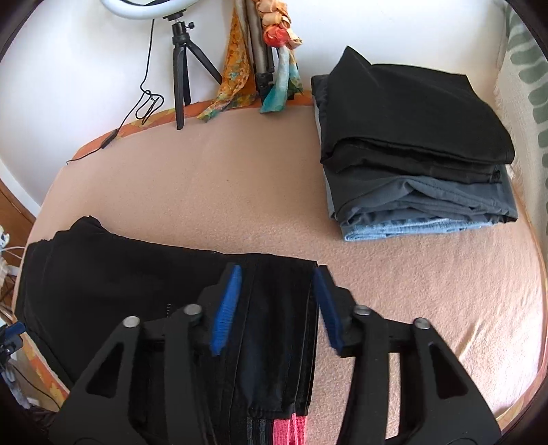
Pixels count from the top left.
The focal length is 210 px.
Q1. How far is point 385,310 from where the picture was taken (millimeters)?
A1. 142 mm, roughly.

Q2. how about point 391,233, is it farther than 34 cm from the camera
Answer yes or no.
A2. no

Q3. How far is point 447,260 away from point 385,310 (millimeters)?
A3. They're about 88 mm apart.

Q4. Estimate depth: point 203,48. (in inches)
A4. I'd say 11.1 in.

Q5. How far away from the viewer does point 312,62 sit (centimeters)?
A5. 30.9 cm or so.

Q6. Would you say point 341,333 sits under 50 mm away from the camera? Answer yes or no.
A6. no

